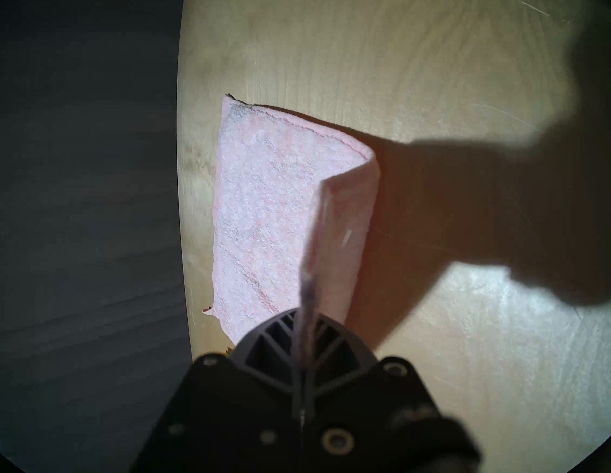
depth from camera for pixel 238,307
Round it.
36 cm
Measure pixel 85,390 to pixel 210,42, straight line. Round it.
163 cm
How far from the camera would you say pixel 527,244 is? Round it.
11 cm
